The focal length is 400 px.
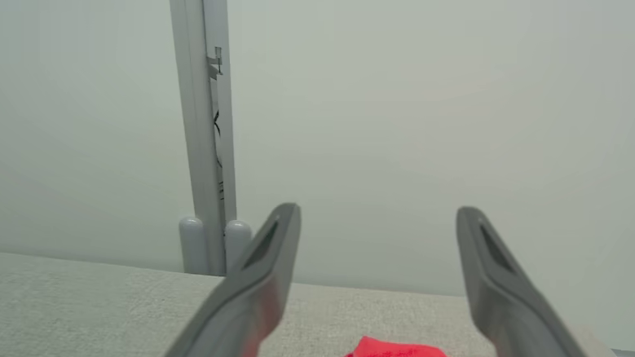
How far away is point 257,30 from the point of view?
50.2 centimetres

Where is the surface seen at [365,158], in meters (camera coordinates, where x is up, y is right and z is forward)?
(0.029, 0.067, 0.560)

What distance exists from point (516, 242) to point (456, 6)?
1.197 ft

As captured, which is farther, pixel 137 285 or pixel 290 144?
pixel 290 144

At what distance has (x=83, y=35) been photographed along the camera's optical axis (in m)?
0.538

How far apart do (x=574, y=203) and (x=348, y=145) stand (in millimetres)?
350

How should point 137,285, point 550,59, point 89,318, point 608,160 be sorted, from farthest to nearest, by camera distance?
point 608,160 > point 550,59 > point 137,285 > point 89,318

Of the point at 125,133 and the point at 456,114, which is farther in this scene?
the point at 125,133

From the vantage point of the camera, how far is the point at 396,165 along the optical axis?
0.557 metres

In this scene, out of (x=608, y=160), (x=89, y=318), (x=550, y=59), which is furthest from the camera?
(x=608, y=160)

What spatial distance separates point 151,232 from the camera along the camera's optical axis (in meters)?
0.675

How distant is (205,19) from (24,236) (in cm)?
48.9

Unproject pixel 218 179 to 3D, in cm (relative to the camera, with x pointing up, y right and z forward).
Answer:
(-0.2, -14.6, 62.7)

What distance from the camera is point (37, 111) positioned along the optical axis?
0.598 metres

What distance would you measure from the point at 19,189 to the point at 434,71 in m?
0.637

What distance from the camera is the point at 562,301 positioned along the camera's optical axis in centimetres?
62.9

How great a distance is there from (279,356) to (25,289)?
212 mm

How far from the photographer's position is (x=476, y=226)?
92 millimetres

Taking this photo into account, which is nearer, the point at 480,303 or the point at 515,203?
the point at 480,303

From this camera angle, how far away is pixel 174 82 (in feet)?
1.809

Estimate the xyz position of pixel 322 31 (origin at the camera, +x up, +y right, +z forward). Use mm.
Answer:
(177, 7, 490)

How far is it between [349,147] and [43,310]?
369 mm

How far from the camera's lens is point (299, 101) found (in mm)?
536
